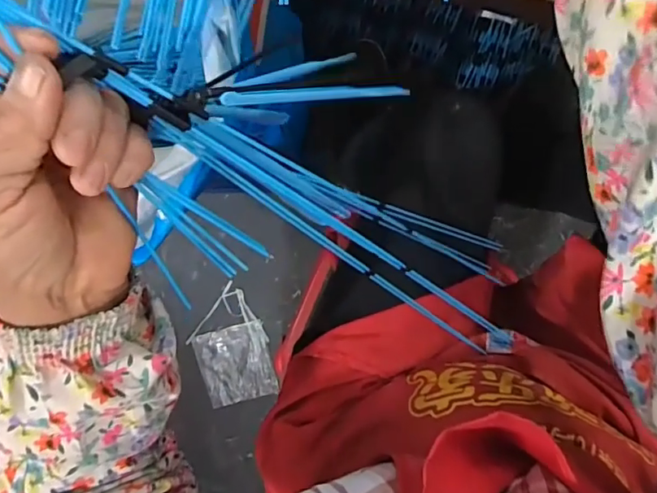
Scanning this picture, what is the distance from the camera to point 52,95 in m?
0.189

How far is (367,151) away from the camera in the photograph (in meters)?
0.599

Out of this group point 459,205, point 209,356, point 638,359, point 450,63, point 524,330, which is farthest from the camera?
point 209,356

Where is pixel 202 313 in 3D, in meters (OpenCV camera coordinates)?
(-0.272, 0.144, 1.110)

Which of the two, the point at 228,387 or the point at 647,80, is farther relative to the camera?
the point at 228,387

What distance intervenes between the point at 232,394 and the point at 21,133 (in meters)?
1.029

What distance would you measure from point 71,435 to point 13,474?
0.046 m

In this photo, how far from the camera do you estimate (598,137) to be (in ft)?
0.807

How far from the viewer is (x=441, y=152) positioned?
17.87 inches

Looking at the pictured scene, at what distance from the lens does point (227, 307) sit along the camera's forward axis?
1.112m

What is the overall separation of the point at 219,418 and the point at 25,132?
3.482ft

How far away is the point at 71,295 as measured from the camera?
0.229 metres

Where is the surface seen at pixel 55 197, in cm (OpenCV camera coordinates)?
(-11.7, -2.1, 22.1)

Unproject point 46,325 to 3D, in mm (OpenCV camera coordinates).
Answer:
(-126, 35, 231)

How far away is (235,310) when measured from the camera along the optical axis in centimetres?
111.6

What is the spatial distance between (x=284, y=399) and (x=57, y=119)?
361 millimetres

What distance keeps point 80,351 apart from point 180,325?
878 mm

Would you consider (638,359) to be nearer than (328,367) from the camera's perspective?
Yes

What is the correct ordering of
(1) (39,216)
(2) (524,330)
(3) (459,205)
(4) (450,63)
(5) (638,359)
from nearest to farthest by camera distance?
(1) (39,216) < (5) (638,359) < (3) (459,205) < (2) (524,330) < (4) (450,63)

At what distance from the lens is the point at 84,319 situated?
0.773 feet

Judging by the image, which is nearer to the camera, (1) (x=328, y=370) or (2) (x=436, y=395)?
(2) (x=436, y=395)

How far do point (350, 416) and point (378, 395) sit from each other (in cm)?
3.1

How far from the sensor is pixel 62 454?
0.285 m
